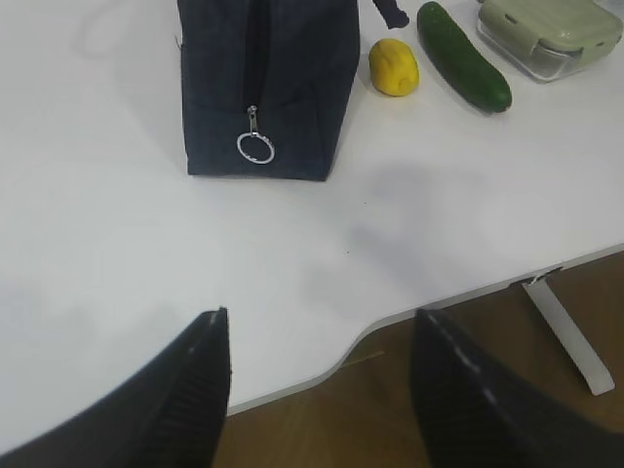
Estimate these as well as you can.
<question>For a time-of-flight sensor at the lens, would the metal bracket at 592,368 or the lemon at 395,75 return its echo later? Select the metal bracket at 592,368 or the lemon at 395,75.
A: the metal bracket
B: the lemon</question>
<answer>A</answer>
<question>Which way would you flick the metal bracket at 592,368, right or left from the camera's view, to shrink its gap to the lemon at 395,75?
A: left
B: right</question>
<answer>A</answer>
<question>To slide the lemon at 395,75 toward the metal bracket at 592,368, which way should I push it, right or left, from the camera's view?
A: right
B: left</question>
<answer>A</answer>
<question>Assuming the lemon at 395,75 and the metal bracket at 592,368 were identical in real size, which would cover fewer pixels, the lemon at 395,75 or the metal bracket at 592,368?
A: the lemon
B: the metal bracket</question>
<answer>B</answer>
